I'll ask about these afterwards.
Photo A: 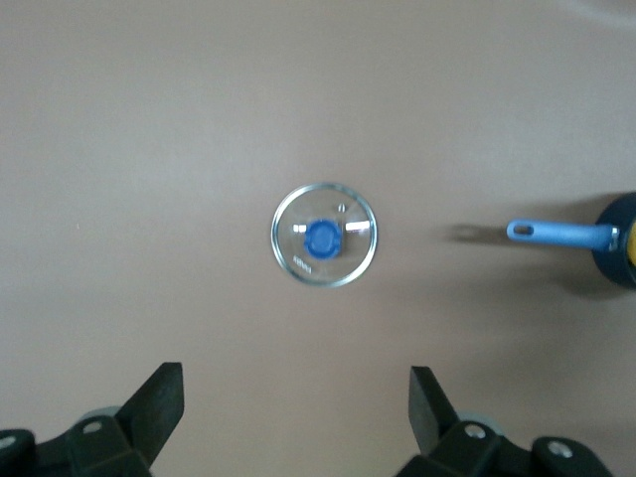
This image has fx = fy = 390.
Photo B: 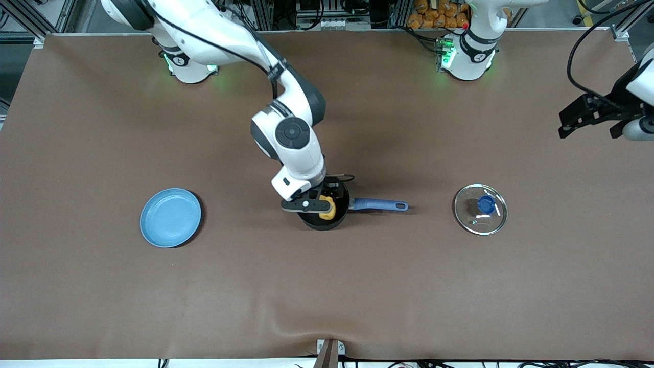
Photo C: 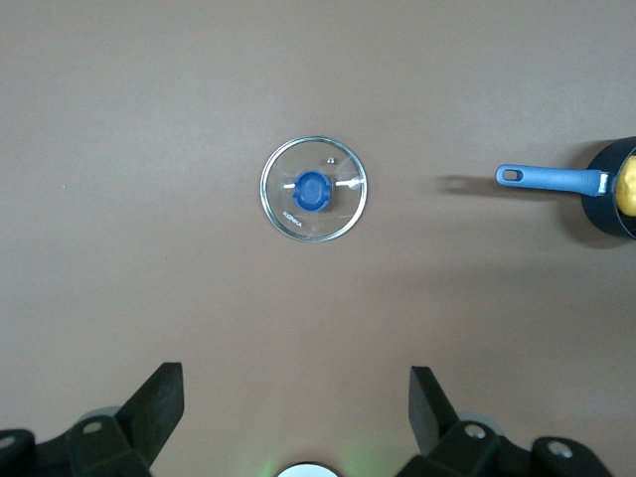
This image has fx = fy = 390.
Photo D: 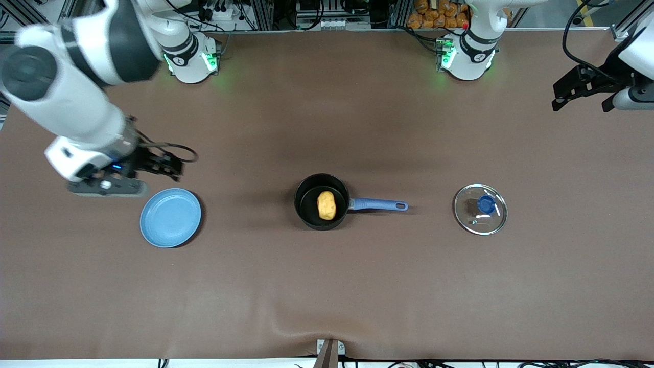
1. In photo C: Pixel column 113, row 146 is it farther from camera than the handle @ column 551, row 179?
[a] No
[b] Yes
b
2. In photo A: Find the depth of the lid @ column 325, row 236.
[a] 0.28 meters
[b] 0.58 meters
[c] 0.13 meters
b
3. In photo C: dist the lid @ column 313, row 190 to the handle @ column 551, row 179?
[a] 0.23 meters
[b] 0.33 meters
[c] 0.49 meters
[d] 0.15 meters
b
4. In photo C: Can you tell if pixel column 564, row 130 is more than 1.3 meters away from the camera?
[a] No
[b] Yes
a
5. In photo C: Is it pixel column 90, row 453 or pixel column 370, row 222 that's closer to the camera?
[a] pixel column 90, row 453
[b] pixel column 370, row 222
a
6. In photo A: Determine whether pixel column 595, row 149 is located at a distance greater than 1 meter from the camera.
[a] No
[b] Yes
a
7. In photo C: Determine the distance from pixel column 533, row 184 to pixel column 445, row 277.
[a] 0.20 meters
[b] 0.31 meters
a
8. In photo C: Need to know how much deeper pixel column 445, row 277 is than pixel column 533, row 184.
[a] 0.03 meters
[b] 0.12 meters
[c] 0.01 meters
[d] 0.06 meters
b
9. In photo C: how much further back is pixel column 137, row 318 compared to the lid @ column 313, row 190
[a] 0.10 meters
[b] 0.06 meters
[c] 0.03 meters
a
